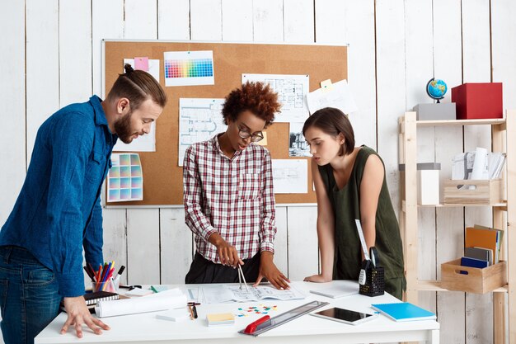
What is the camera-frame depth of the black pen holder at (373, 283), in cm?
171.9
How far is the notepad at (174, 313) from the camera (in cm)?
147.3
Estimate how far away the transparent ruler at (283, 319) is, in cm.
143.8
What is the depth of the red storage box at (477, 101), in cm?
285.9
